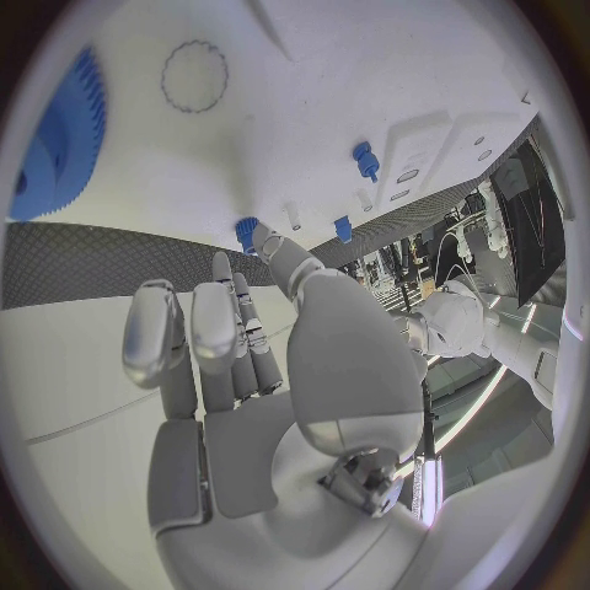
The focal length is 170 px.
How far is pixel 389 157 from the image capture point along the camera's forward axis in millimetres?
97

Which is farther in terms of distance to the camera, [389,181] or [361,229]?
[361,229]

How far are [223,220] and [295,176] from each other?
6.2 centimetres

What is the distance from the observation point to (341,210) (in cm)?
17.7

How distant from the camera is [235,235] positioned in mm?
150

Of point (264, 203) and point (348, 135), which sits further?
point (264, 203)

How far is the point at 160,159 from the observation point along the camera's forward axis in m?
0.052

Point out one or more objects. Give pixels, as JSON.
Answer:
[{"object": "blue gear", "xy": [54, 137]}]

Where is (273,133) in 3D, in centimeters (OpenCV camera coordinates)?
(-0.8, -6.4, 6.7)

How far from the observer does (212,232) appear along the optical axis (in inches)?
5.10

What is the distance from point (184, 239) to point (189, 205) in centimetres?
4.0

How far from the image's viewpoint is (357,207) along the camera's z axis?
17.8 cm

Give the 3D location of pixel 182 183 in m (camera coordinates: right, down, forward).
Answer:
(-0.058, -0.049, 0.072)

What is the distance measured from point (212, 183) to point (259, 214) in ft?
0.179

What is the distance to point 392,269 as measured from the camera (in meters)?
0.688

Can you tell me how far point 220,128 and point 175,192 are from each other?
4.2cm

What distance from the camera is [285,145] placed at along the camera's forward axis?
3.02 inches

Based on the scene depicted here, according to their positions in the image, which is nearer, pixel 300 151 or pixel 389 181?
pixel 300 151
